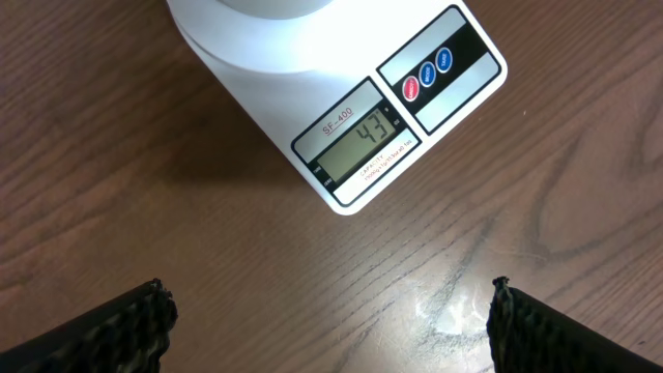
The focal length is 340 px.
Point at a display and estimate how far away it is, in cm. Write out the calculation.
Location: (374, 130)
Edge pixels: (326, 170), (387, 119)
Size in pixels = sqrt((387 - 326)**2 + (170 - 119)**2) = 80 px
True size ~ 5.1 cm
Depth = focal length * true size / size in pixels = 340 * 5.1 / 80 = 21.7 cm
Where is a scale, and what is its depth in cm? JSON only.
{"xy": [357, 76], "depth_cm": 21.3}
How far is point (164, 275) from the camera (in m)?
0.231
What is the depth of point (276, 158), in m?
0.234
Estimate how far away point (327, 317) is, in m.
0.234
